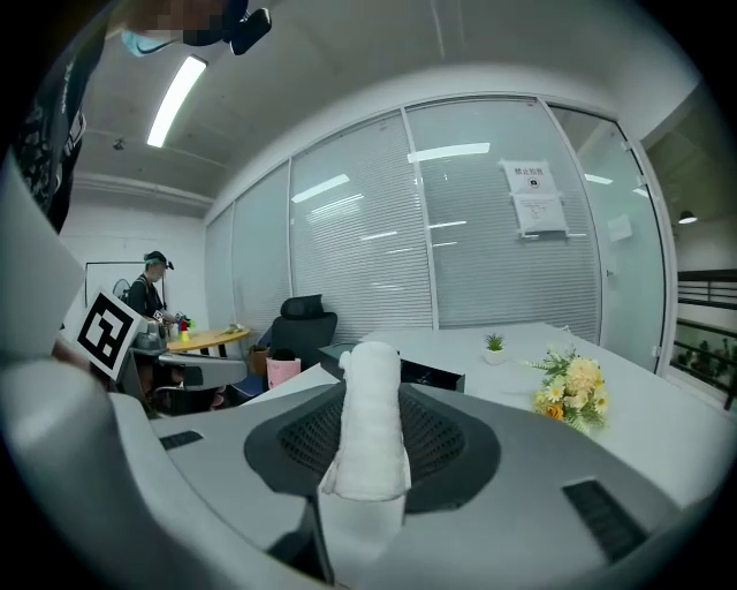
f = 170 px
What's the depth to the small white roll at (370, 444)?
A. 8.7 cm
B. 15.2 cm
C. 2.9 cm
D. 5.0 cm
A. 8.7 cm
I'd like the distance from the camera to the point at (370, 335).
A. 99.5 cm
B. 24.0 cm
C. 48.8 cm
A. 99.5 cm
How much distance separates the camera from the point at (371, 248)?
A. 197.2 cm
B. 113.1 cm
B. 113.1 cm
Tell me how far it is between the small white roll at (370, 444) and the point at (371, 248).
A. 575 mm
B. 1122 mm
B. 1122 mm
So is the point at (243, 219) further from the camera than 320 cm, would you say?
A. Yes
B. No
B. No
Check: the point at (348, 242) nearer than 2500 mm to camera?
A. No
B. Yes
B. Yes
